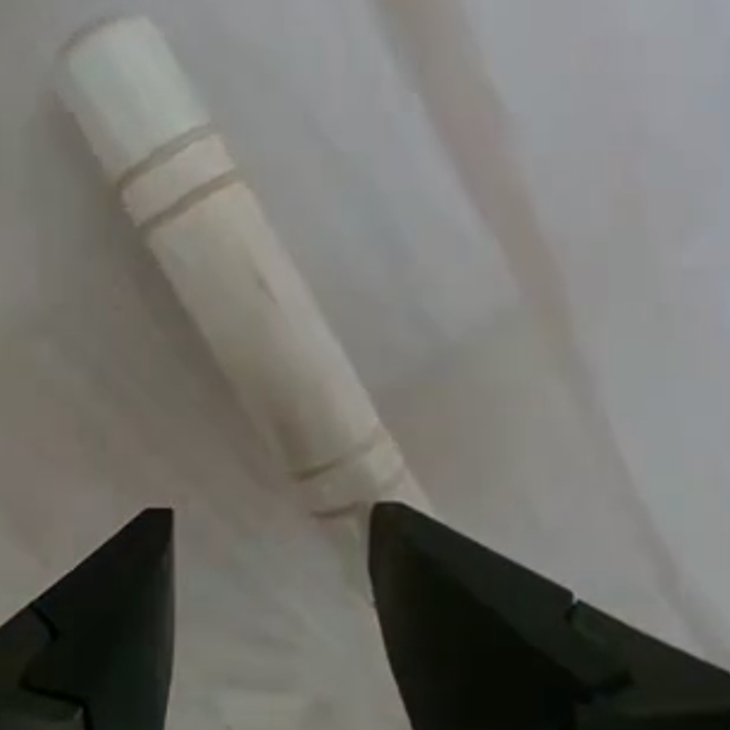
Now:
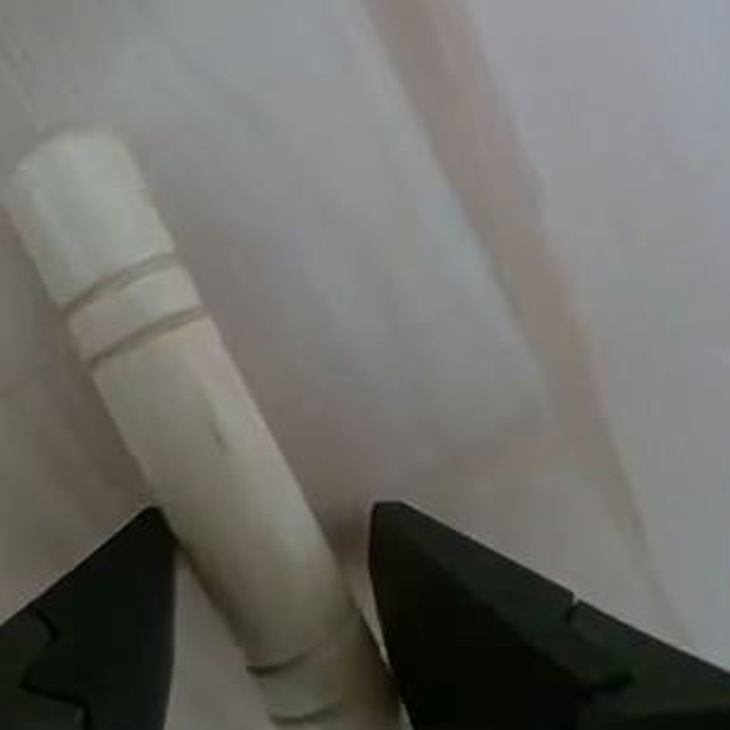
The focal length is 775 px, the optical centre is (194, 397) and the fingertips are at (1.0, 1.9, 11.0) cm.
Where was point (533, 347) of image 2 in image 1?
[506, 252]
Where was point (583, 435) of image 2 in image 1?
[553, 330]
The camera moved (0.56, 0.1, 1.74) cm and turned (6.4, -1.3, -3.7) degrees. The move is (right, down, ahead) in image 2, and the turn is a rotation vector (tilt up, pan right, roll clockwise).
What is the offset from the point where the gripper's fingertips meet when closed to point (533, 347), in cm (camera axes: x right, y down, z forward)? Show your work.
In image 1: (506, 252)
Lens distortion: small, but the point shifts too little to triangulate reliably
Depth by eye ≈ 11.5 cm
Right of the camera = (x − centre x) × depth ÷ focal length = (533 − 194) × 11.5 ÷ 775 = 5.0 cm
Down from the camera = (y − centre y) × depth ÷ focal length = (347 − 397) × 11.5 ÷ 775 = -0.7 cm
Offset = (right, down, depth) − fingertips = (5.0, -0.7, 11.5) − (1.0, 1.9, 11.0) = (4.0, -2.6, 0.5) cm
Between the fingers? no
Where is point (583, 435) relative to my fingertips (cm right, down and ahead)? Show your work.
In image 1: (553, 330)
Lens distortion: small
Without the rotation = (553, 330) rotated by (-6.4, 1.3, 3.7) degrees = (575, 441)
Parallax in x = 575 − 583 = -8 px, too small to triangulate
Depth by eye ≈ 11.7 cm
Right of the camera = (x − centre x) × depth ÷ focal length = (583 − 194) × 11.7 ÷ 775 = 5.9 cm
Down from the camera = (y − centre y) × depth ÷ focal length = (435 − 397) × 11.7 ÷ 775 = 0.6 cm
Offset = (right, down, depth) − fingertips = (5.9, 0.6, 11.7) − (1.0, 1.9, 11.0) = (4.9, -1.3, 0.7) cm
Between the fingers? maybe
